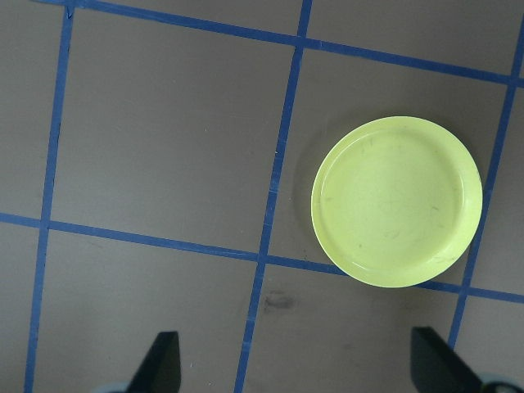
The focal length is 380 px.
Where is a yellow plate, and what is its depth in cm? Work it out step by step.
Location: (397, 194)
Edges: (311, 201), (481, 201)
Apparent span = 481 - 311 = 170 px
Real span ≈ 18.3 cm
Distance from the camera = focal length × real span / apparent span = 380 × 18.3 / 170 = 40.9 cm
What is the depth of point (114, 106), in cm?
39.9
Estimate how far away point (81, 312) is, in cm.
42.7
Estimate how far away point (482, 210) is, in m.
0.42
